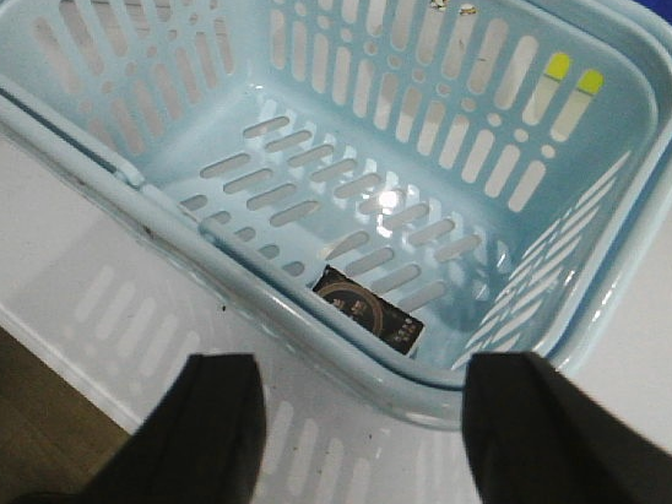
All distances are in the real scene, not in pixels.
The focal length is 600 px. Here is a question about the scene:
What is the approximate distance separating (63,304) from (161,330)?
0.068 metres

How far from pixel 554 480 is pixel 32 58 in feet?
1.038

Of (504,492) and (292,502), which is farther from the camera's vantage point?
(292,502)

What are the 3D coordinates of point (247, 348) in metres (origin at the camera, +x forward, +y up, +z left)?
(0.397, -0.063, 0.058)

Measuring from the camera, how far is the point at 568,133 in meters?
0.342

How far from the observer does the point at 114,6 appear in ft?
1.113

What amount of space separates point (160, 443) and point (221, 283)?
0.133 m

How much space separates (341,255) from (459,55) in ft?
0.500

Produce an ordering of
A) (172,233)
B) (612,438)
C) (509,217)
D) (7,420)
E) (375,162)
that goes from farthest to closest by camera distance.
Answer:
(7,420) → (375,162) → (509,217) → (172,233) → (612,438)

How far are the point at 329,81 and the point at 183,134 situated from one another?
115 mm

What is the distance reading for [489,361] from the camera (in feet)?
0.362

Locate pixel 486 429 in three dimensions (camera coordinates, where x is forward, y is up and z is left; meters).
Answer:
(0.097, -0.028, -0.024)

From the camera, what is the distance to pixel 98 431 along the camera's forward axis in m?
1.146

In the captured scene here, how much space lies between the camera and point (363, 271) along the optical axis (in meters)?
0.415

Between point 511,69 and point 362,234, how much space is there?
15.2 centimetres

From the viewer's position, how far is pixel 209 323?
0.403m

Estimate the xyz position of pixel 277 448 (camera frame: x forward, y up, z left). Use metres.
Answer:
(0.371, -0.119, 0.035)

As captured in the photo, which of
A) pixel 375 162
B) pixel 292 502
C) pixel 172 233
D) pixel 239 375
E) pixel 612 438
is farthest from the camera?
pixel 375 162

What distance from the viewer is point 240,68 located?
1.519ft

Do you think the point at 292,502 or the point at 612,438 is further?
the point at 292,502

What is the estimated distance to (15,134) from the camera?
244mm

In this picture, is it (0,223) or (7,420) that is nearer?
(0,223)

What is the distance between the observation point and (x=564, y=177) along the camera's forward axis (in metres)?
0.359
